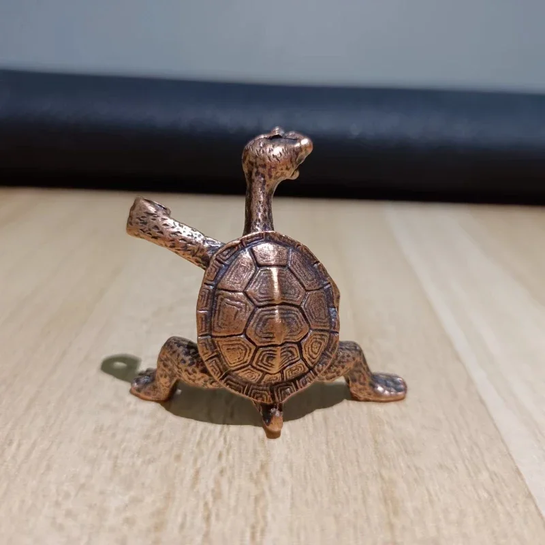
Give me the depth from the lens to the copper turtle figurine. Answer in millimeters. 116
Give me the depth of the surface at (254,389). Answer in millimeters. 119
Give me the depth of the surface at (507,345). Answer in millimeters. 152
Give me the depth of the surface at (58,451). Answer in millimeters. 118
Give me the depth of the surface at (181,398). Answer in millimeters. 129
